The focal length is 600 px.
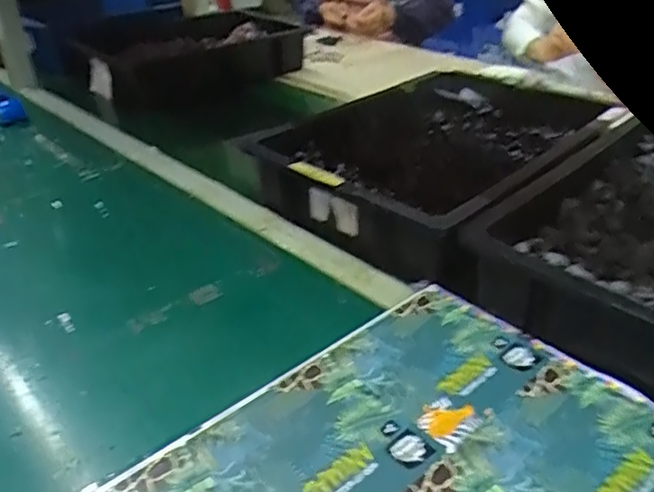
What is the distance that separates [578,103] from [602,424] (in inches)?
33.12

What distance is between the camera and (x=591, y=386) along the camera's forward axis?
19.53 inches

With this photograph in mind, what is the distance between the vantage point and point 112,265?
94.1 centimetres

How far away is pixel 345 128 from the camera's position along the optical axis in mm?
852

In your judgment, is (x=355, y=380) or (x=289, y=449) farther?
(x=355, y=380)

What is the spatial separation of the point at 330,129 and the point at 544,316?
0.42 meters

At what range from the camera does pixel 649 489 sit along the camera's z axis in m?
0.41

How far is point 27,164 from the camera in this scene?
0.98 meters

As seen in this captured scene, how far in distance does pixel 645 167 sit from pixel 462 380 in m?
0.44

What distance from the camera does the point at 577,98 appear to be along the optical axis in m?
1.14

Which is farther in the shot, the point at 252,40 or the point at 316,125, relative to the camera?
the point at 252,40

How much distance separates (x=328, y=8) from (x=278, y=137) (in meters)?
0.97

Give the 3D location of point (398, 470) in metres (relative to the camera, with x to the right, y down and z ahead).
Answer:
(0.052, 0.162, 0.434)

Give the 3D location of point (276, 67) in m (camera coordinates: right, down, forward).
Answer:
(-0.105, -0.373, 1.255)

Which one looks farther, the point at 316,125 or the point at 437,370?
the point at 316,125

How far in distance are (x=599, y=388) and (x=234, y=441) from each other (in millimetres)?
299

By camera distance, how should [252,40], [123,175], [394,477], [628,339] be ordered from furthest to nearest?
[252,40], [123,175], [628,339], [394,477]

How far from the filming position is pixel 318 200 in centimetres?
67.6

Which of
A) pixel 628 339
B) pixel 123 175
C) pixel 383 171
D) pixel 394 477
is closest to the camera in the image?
pixel 394 477

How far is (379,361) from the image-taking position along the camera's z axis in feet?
1.72

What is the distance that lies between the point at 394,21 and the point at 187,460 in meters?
1.39

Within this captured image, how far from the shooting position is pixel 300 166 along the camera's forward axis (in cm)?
67.6

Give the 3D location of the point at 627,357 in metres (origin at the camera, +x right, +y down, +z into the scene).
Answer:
(0.250, 0.093, 0.500)
